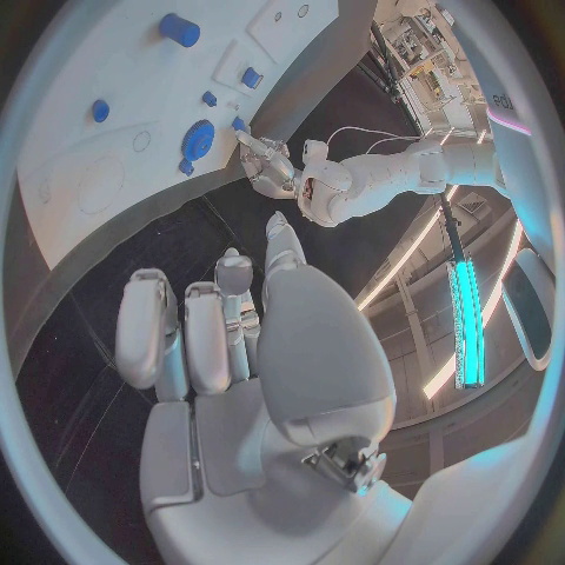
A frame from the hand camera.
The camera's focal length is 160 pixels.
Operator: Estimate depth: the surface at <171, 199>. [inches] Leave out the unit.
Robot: 10.4
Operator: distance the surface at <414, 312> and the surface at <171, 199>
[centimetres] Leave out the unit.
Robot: 290.8
